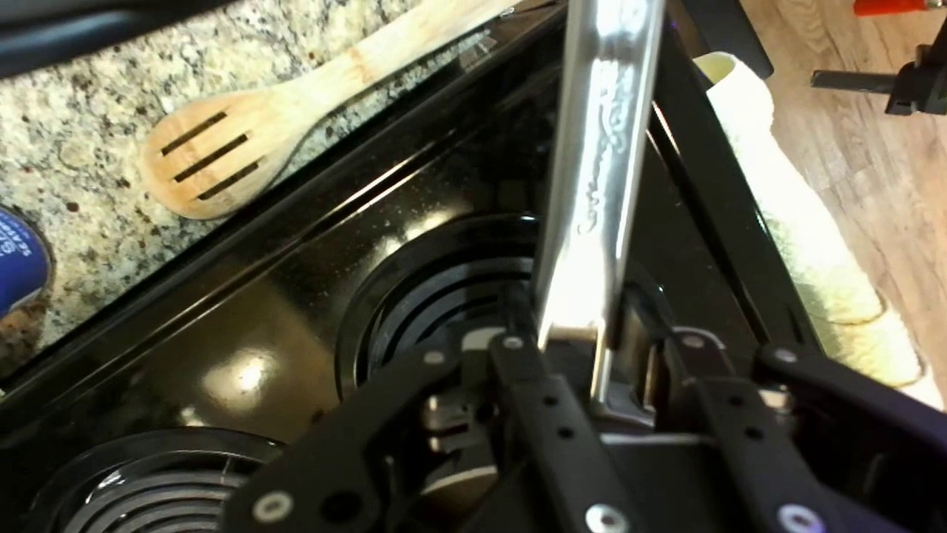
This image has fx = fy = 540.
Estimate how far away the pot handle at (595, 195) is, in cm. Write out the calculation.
Actual size ≈ 2.4 cm
Opposite edges: (548, 189), (636, 201)
Apparent size = √((636 - 548)² + (201 - 189)²) = 89 px
Distance = focal length · actual size / apparent size = 540 · 2.4 / 89 = 14.6 cm
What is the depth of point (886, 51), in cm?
110.5
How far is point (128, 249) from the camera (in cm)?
32.1
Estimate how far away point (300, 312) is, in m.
0.28
